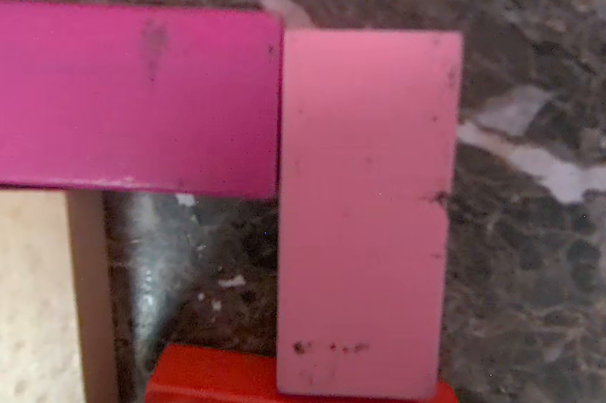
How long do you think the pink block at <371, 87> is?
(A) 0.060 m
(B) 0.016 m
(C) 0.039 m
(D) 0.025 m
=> A
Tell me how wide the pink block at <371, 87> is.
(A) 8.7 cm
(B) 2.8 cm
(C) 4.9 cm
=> B
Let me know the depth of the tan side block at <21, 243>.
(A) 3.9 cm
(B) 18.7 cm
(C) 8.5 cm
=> C
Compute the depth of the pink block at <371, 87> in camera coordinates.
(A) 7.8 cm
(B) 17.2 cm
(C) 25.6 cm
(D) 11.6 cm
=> A
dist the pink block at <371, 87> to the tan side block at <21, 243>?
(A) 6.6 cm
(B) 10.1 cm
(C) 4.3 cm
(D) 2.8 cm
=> A
